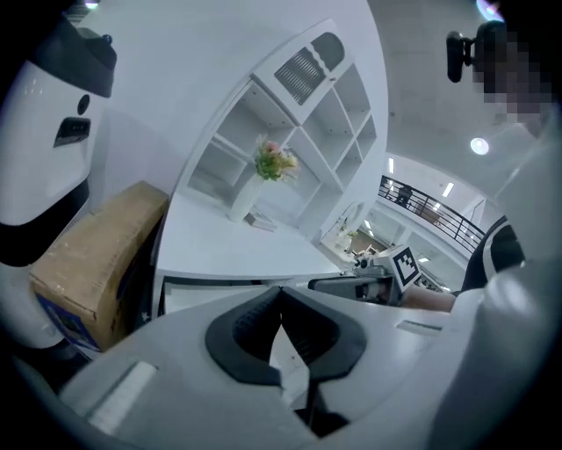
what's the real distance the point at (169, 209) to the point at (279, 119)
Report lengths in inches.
Around 23.8 in

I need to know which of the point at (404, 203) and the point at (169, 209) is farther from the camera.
The point at (404, 203)

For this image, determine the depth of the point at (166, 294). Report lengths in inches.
Around 9.0 in

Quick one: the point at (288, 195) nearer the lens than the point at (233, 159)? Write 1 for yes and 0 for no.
0

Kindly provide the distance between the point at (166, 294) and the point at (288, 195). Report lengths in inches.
Around 39.4 in

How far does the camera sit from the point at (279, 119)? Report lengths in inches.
Around 21.6 in

